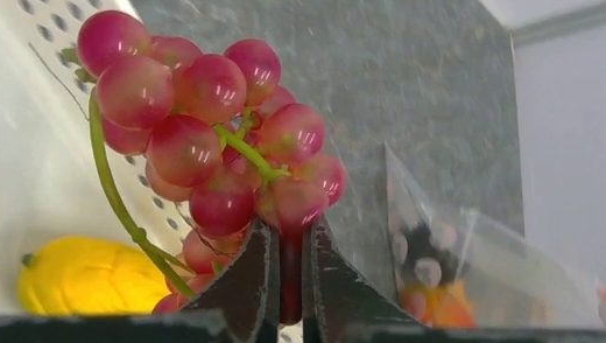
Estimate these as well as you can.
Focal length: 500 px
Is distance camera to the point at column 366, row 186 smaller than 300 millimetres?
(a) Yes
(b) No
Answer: (b)
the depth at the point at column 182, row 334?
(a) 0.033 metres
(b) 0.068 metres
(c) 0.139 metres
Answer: (a)
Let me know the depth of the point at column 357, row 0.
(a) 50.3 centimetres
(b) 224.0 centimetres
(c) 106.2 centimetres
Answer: (a)
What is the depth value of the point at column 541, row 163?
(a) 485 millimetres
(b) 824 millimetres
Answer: (b)
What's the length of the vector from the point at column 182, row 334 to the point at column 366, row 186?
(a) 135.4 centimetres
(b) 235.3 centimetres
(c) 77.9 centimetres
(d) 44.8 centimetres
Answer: (d)
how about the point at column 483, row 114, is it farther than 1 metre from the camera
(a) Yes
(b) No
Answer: (b)
